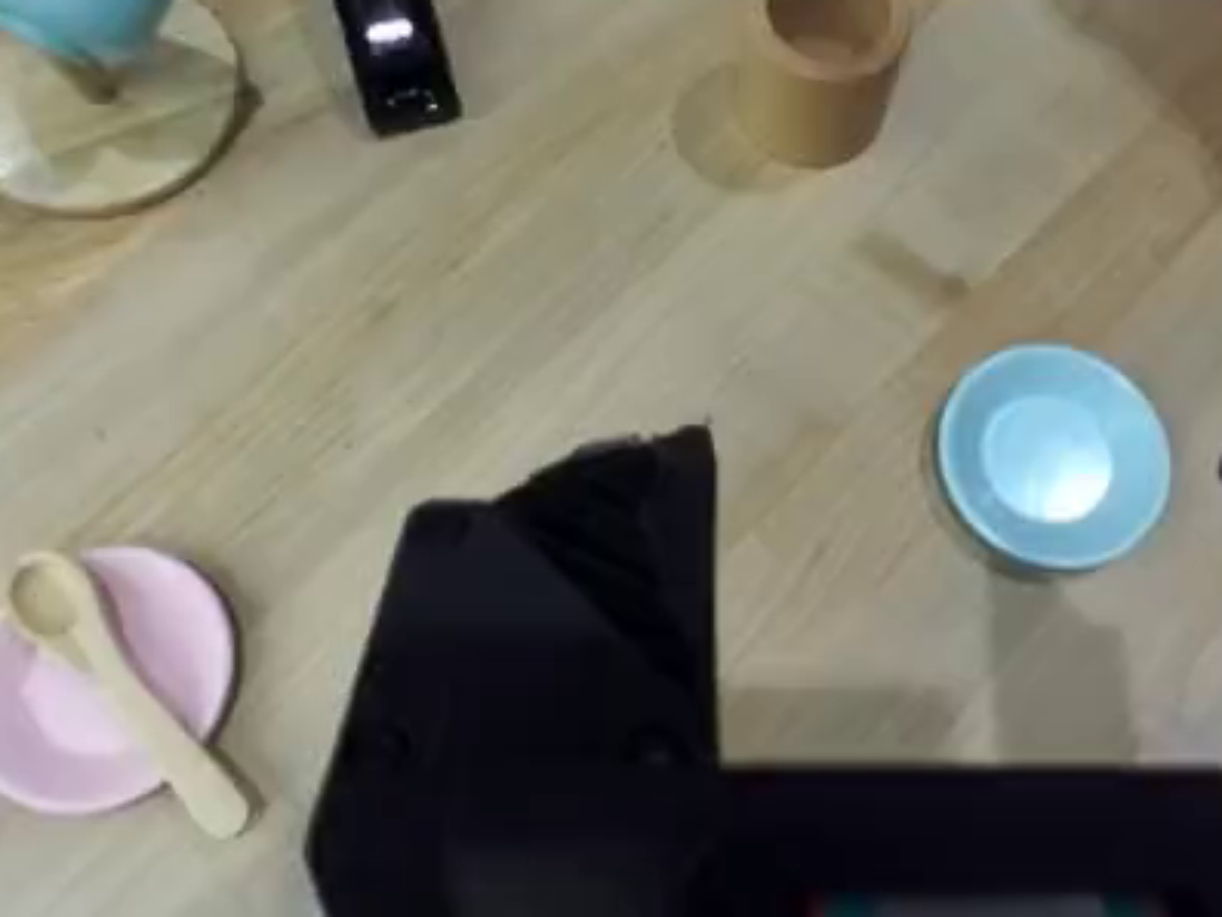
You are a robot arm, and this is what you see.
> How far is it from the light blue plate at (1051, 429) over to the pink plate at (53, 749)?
33.4 centimeters.
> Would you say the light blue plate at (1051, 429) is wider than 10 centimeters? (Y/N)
N.
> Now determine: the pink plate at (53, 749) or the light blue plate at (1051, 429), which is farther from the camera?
The light blue plate.
